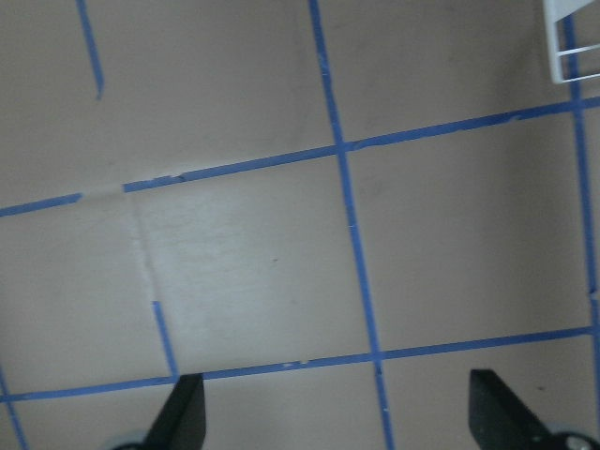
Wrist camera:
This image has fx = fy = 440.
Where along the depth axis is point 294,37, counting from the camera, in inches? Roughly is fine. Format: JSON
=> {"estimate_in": 18}
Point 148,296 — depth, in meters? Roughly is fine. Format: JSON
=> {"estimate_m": 0.52}
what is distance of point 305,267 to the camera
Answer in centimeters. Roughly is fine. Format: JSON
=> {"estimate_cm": 49}
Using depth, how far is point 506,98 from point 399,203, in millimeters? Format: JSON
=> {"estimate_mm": 147}
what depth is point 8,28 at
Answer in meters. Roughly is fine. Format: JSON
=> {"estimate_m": 0.48}
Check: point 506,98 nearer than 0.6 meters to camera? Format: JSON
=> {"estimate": true}
